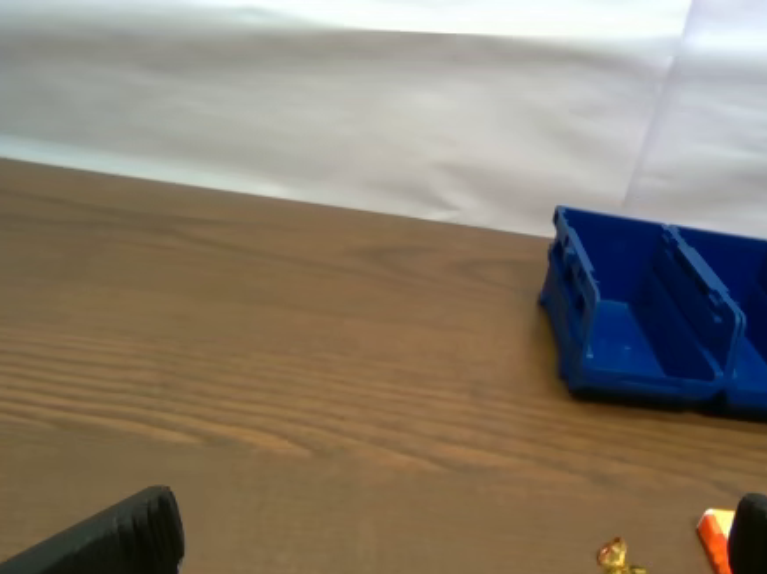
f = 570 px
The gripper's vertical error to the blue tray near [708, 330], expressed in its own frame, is 10.4 centimeters down.
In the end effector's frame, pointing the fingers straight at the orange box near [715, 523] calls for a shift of 14.1 centimeters right and 17.1 centimeters down.
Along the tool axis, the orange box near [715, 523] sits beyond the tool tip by 17.0 centimeters.
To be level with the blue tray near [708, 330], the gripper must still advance 27.7 centimeters.
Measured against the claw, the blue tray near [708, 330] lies right.
